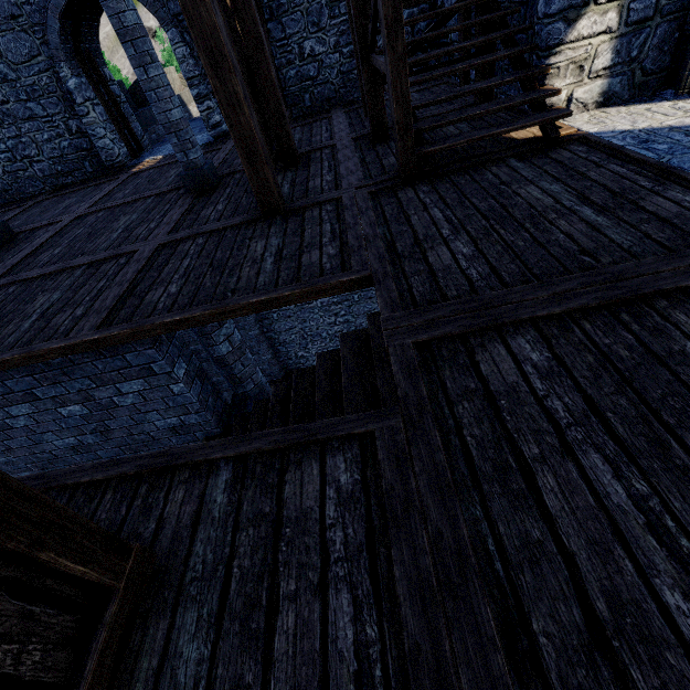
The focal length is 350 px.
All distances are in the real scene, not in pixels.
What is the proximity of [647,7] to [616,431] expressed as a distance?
18.2ft

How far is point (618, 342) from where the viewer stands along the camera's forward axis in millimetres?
2063

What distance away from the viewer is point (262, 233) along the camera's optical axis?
451 cm

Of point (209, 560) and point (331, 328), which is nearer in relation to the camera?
point (209, 560)

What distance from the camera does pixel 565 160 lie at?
402cm

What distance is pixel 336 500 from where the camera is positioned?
176cm

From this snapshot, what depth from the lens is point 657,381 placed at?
1.84m

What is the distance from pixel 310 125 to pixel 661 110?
7202 mm

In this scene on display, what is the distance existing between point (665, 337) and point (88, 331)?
4.70m

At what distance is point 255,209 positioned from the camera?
5.26 metres

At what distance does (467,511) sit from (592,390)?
962 mm

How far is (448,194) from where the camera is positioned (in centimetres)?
407

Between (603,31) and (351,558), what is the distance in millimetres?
6333

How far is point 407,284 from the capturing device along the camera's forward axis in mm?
2991

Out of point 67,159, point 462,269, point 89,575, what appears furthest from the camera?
point 67,159

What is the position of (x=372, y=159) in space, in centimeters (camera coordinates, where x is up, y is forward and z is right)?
(299, 571, 45)

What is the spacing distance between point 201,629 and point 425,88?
1104 centimetres

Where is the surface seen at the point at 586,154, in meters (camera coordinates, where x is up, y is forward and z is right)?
(2.16, 4.02, 2.73)

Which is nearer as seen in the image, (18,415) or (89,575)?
(89,575)

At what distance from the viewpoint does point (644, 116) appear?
4.32 meters

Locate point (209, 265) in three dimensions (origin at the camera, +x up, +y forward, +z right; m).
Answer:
(0.95, 4.19, -1.61)

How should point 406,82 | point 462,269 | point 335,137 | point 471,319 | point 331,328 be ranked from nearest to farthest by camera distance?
1. point 471,319
2. point 462,269
3. point 406,82
4. point 335,137
5. point 331,328
